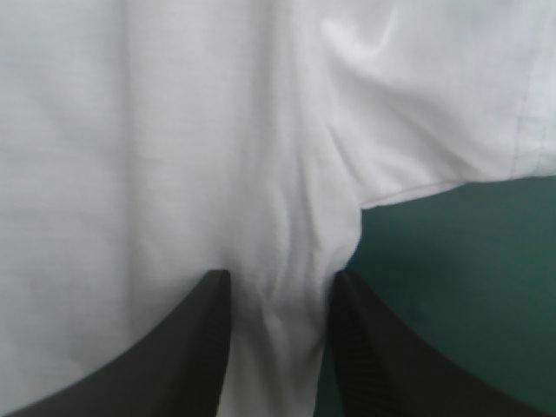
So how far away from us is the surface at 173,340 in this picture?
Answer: roughly 8.2 cm
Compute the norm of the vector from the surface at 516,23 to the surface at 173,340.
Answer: roughly 10.5 cm
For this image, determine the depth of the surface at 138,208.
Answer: roughly 11.0 cm
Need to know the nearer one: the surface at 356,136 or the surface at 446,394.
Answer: the surface at 446,394
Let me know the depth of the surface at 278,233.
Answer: roughly 11.1 cm
